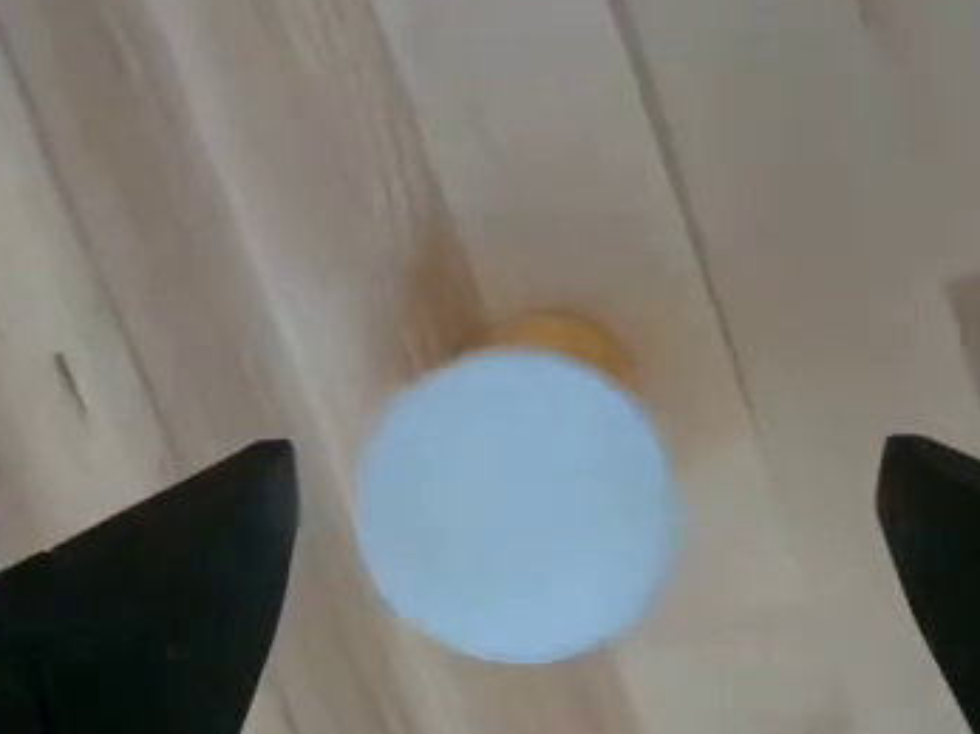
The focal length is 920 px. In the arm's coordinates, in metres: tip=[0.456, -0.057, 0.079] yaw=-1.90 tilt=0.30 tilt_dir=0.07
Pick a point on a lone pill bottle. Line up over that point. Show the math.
Lone pill bottle: at (514, 503)
Going straight down, the gripper lands at: (602, 453)
Gap right in the picture ~ -0.012 m
Gap up in the picture ~ -0.007 m
Picture right, in the arm's axes = (cos(yaw), sin(yaw)) = (cos(-1.90), sin(-1.90)) = (-0.323, -0.946)
Picture up, in the arm's axes = (-sin(yaw), cos(yaw)) = (0.946, -0.323)
Move = gap right * picture right + gap up * picture up = -0.012 * (-0.323, -0.946) + (-0.007) * (0.946, -0.323) = (-0.003, 0.014) m
Goal = tip + move = (0.456, -0.057) + (-0.003, 0.014) = (0.453, -0.043) m
Length of the move = sqrt((-0.003)**2 + 0.014**2) = 0.014 m
Lined up before moving (within 0.02 m)? 0.014 < 0.02, so yes
